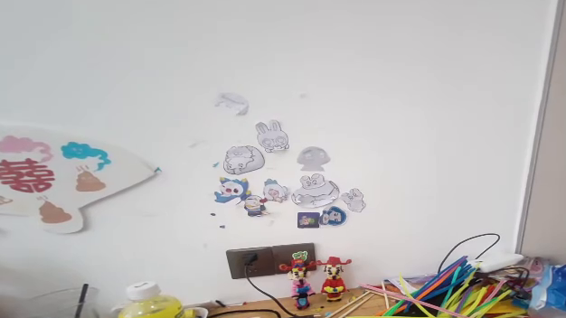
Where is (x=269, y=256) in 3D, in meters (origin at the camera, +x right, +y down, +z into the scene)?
(-0.036, 0.262, 0.590)

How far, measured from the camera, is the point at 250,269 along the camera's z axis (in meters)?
0.59

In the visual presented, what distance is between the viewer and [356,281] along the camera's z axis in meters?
0.60

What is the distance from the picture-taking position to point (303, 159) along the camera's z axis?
0.59 m

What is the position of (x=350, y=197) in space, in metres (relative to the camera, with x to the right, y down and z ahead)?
(0.130, 0.099, 0.580)

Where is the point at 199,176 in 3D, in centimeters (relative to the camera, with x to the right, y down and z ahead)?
(-14.3, 4.8, 60.0)

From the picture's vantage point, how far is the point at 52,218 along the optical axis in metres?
0.61

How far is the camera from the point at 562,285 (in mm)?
298

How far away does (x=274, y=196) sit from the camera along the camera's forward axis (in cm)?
59.1

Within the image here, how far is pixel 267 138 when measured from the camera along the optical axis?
1.924 ft

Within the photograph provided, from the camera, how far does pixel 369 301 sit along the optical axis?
514mm

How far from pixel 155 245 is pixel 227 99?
0.38m

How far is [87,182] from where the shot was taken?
60.3 cm
